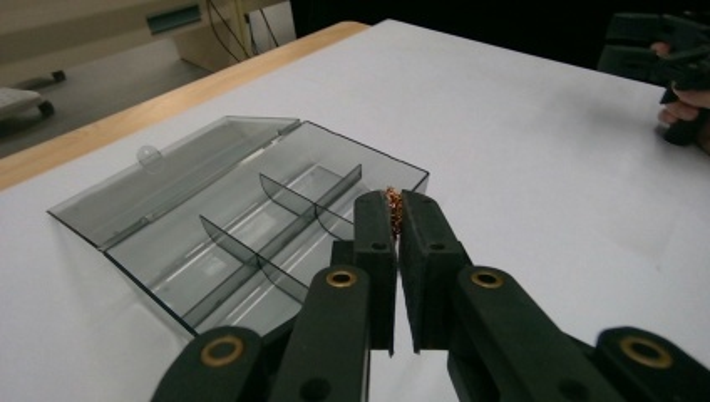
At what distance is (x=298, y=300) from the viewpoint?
23.3cm

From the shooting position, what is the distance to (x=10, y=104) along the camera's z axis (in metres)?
1.391

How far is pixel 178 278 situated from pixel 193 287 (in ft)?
0.045

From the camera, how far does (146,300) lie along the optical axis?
237 millimetres

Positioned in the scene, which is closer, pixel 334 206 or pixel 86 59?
pixel 334 206

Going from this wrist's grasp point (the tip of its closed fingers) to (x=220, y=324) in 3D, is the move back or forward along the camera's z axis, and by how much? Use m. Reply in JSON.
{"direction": "forward", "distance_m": 0.109}

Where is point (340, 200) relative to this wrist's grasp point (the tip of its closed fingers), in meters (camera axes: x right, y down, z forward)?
(-0.022, -0.008, 0.189)

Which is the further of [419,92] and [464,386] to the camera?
[419,92]

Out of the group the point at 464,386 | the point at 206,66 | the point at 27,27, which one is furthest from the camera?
the point at 206,66

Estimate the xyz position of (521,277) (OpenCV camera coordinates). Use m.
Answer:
(0.116, 0.053, 0.254)

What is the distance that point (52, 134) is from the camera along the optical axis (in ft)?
4.680

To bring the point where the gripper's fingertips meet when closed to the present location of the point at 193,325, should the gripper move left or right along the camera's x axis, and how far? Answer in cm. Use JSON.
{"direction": "left", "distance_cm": 10.7}

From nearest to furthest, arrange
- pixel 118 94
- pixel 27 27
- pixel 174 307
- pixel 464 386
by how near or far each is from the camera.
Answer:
pixel 464 386 → pixel 174 307 → pixel 27 27 → pixel 118 94

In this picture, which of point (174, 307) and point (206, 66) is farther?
point (206, 66)

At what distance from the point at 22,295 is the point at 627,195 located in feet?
1.539

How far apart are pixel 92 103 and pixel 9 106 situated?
0.285 metres

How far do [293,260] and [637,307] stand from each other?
23.2cm

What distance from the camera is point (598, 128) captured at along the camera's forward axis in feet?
1.293

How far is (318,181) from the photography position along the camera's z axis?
12.70 inches

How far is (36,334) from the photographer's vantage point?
0.219 metres

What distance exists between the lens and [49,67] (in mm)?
1072

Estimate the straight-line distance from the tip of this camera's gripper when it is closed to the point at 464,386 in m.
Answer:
0.053

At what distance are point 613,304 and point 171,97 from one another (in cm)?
50.8

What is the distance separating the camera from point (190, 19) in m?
1.339

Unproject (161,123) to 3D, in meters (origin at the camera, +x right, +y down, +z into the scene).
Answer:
(-0.209, -0.084, 0.390)

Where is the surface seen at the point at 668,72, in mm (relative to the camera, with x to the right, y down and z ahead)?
(267, -109, 307)

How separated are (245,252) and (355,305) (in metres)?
0.193
